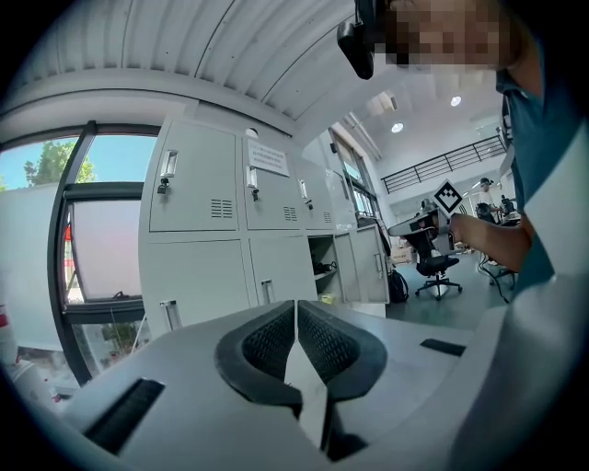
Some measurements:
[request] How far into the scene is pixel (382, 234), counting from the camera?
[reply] 2266 mm
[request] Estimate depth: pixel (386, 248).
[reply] 2193 mm
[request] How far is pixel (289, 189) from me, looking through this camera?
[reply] 655 mm
